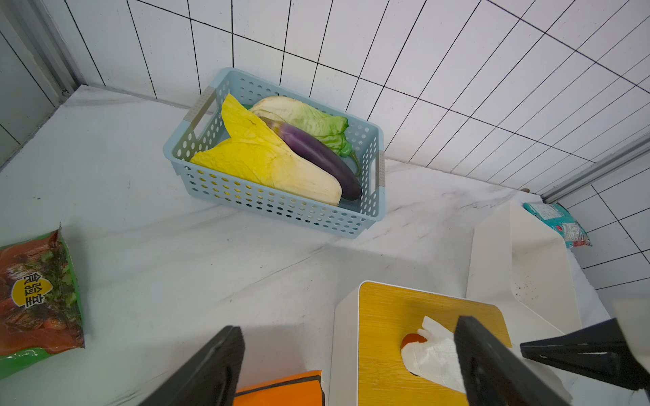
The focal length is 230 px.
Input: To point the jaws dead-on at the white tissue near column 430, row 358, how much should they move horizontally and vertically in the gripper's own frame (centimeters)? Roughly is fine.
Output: Go 9 centimeters right and 14 centimeters down.
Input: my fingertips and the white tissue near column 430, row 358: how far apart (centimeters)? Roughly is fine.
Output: I'd put it at 18 centimeters.
